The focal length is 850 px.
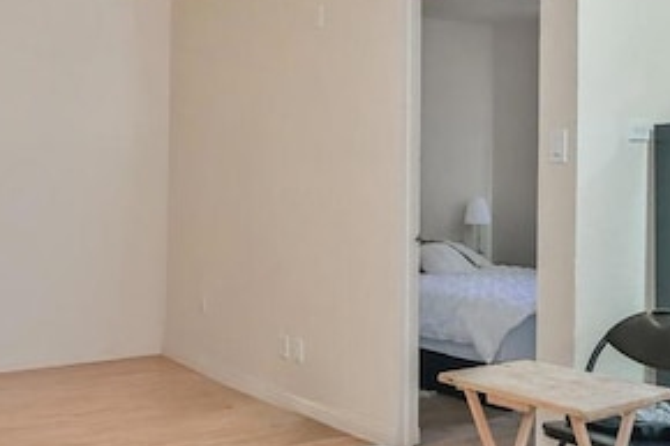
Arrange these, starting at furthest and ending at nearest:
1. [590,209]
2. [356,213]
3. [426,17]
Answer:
[426,17] → [356,213] → [590,209]

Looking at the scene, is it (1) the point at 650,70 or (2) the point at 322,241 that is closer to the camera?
(1) the point at 650,70

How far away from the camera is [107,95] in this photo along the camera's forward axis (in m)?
5.69

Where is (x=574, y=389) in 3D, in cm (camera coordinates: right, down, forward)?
(64, 45, 238)

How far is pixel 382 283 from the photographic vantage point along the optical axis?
405 centimetres

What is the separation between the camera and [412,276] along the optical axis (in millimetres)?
3956

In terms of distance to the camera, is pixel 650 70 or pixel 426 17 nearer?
pixel 650 70

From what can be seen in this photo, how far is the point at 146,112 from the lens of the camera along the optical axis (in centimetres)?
587

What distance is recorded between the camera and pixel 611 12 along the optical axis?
3.24 m

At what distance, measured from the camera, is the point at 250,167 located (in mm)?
5055

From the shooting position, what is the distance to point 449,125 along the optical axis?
716cm

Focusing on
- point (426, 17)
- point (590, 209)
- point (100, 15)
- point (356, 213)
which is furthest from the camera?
point (426, 17)

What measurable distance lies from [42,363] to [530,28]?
4.81 meters

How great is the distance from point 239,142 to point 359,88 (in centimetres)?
122

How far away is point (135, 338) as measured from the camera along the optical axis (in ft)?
19.3

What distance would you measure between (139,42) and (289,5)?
5.22 feet

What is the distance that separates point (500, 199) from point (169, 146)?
9.89ft

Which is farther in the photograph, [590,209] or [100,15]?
[100,15]

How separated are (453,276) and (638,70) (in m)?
2.34

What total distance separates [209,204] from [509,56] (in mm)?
3300

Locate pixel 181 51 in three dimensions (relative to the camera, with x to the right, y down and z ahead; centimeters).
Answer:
(-107, -119, 581)

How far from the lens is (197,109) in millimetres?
5614

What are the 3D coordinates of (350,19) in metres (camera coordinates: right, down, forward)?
(0.07, -1.01, 4.23)
